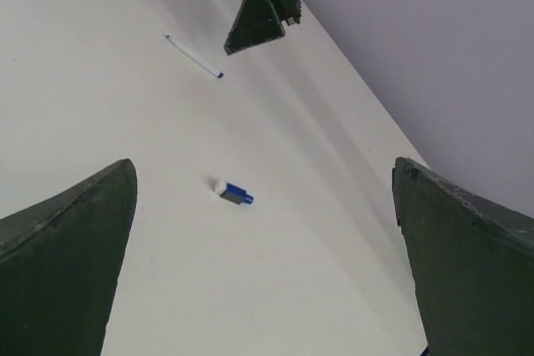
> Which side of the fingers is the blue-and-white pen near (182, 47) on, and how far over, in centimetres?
With respect to the gripper tips, the lateral displacement of the blue-and-white pen near (182, 47) is 10.7 centimetres left.
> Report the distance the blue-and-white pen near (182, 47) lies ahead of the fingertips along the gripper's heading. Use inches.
In the gripper's forward direction, the gap from the tips to the blue-and-white pen near (182, 47) measures 13.4 inches.
